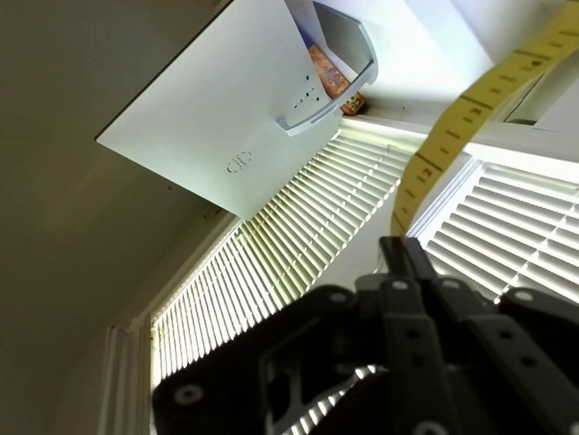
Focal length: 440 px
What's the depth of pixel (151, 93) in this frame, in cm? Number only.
66.1

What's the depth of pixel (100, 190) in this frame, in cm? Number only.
162.5

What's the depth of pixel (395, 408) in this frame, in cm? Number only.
7.2

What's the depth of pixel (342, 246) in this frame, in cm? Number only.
88.9

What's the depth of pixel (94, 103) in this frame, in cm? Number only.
154.2

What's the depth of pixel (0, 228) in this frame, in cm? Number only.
156.8

